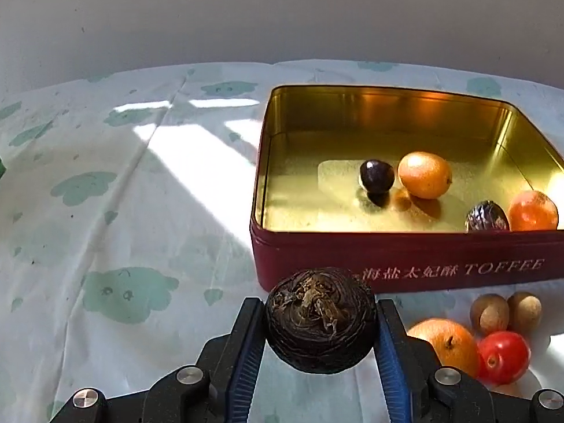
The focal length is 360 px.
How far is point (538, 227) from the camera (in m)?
0.22
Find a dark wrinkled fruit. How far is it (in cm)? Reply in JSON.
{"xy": [323, 323], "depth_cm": 10.2}
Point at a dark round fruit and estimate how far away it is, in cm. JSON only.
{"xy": [378, 177], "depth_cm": 25.6}
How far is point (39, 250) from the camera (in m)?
0.21
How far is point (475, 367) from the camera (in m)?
0.14
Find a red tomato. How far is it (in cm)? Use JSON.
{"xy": [503, 352], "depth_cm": 15.0}
